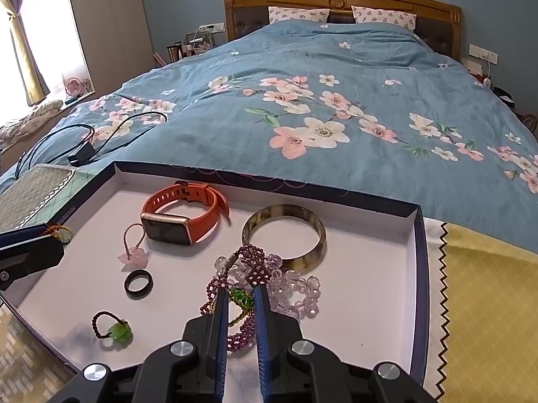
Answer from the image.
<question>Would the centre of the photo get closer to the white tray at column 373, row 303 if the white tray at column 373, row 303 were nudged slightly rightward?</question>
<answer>No</answer>
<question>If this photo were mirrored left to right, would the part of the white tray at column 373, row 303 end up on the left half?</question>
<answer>Yes</answer>
